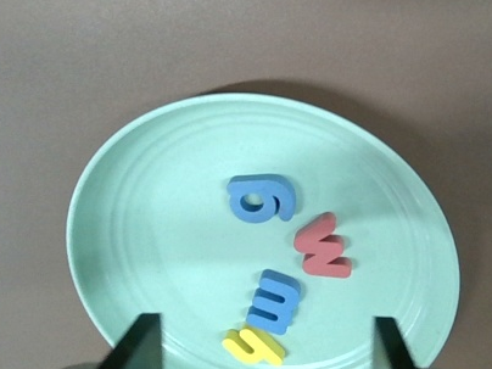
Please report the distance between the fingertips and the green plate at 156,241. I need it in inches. 4.8 in
